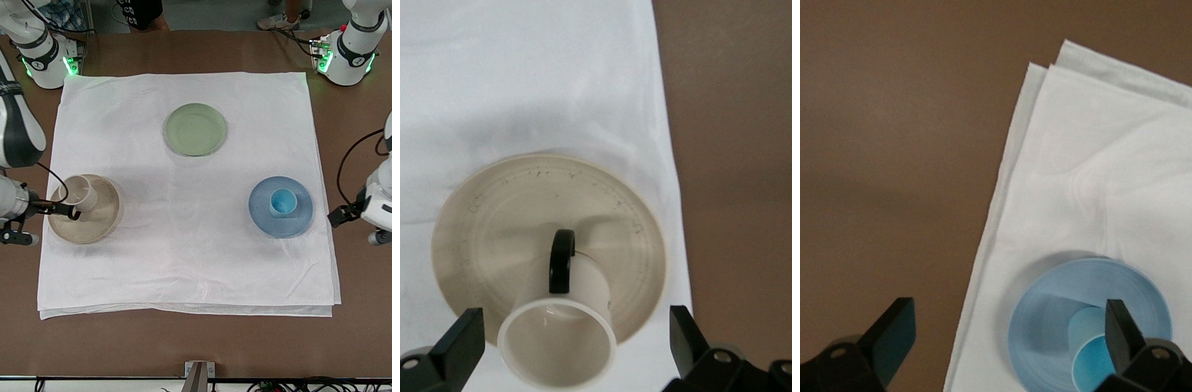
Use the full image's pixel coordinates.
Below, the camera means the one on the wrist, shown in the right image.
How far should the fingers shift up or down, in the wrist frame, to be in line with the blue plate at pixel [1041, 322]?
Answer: 0.112 metres down
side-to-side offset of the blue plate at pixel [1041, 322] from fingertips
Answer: 0.023 metres to the right
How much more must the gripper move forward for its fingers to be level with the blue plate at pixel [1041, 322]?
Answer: 0.220 metres
